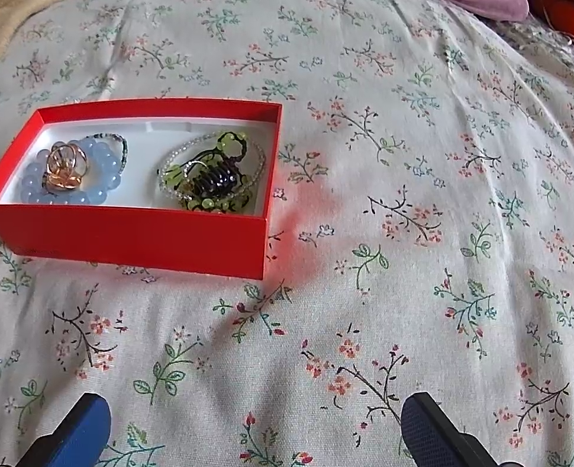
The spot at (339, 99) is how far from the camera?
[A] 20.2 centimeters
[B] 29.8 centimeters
[B]
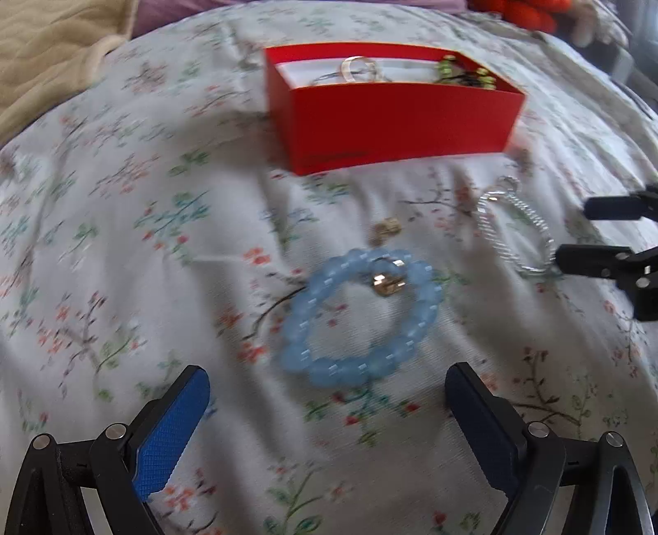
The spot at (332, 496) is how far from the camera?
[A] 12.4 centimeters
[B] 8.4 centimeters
[B]
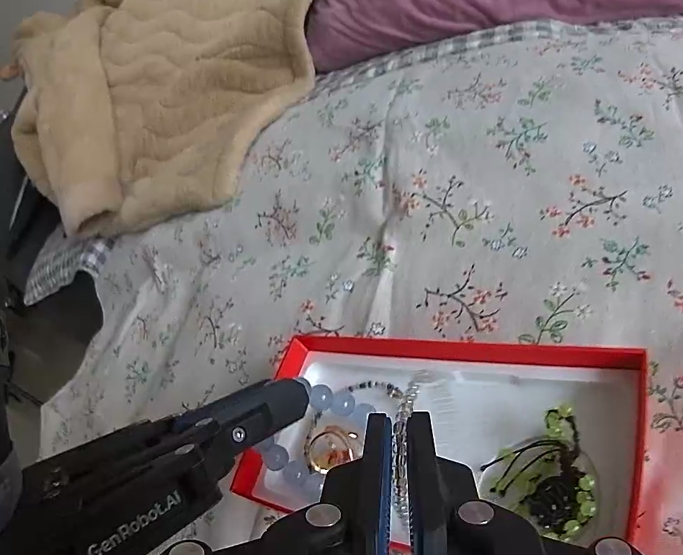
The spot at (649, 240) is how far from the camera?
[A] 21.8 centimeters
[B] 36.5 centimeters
[A]
